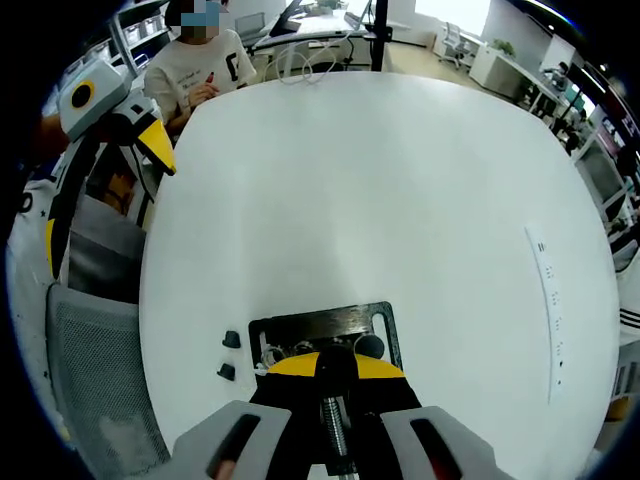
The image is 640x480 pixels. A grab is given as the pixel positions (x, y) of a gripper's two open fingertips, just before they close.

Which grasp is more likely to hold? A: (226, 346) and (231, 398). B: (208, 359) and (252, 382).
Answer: B

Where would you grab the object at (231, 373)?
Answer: [[206, 359], [254, 383]]

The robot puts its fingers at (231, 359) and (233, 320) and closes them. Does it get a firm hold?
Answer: Yes

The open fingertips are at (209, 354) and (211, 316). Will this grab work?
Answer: No

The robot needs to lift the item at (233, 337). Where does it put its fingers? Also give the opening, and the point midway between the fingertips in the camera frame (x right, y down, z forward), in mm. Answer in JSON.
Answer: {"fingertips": [[230, 321], [237, 359]], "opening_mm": 40, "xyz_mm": [-97, 86, 185]}

